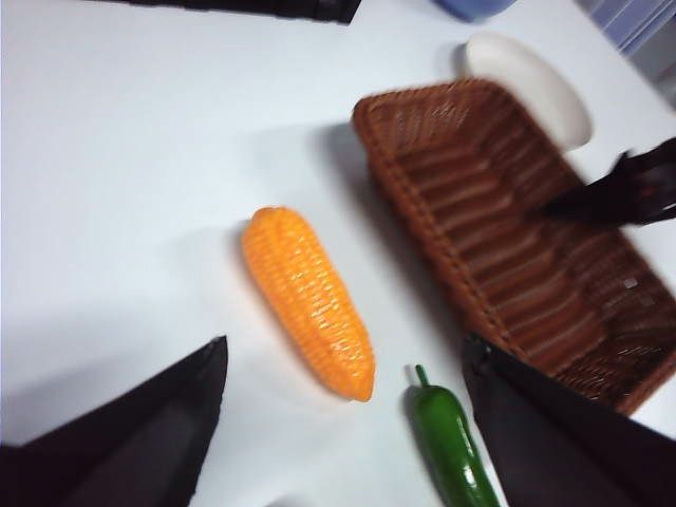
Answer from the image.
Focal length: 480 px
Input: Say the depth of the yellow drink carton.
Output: Not in frame
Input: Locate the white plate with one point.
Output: <528, 83>
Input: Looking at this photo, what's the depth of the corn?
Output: 286 mm
